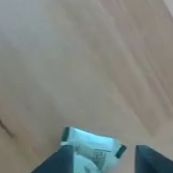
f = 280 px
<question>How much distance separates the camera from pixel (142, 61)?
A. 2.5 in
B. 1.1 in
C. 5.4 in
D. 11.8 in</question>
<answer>C.</answer>
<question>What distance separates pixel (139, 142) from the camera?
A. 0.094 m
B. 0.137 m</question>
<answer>B.</answer>
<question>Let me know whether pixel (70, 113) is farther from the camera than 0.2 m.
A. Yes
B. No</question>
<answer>B.</answer>
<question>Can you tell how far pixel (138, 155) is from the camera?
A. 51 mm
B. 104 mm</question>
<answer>B.</answer>
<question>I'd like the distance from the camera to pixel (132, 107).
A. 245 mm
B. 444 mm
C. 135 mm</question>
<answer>C.</answer>
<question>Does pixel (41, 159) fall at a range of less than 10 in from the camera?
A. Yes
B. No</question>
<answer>A.</answer>
